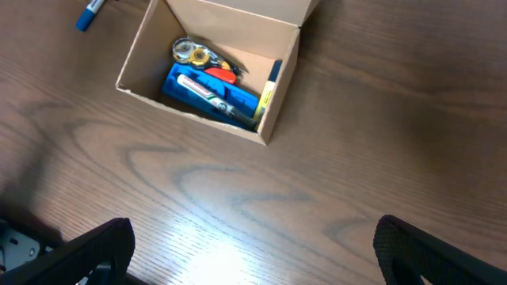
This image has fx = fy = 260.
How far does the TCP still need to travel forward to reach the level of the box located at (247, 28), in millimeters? 299 mm in the pointing direction.
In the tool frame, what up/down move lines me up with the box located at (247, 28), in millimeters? It's 67 mm up in the gripper's frame.
